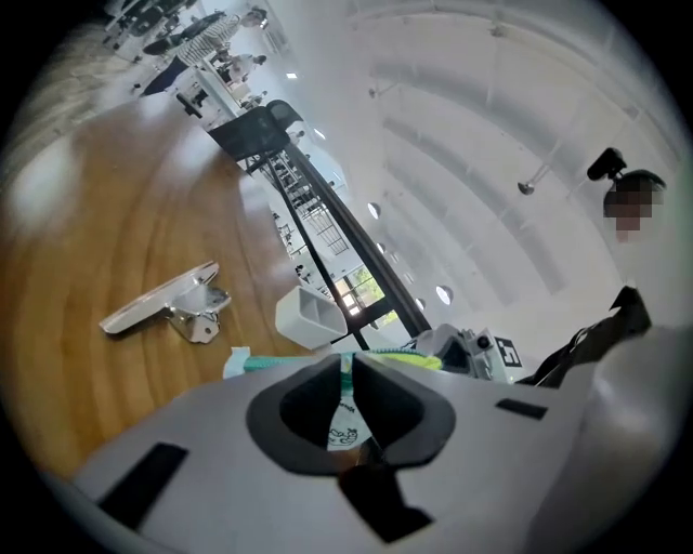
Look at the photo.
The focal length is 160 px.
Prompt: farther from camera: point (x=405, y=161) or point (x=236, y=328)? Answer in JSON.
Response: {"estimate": "point (x=405, y=161)"}

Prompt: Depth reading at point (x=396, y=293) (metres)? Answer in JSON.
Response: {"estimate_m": 0.56}

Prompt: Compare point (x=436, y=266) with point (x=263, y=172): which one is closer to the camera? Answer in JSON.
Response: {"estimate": "point (x=263, y=172)"}

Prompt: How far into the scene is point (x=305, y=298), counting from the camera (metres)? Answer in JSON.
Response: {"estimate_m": 0.35}

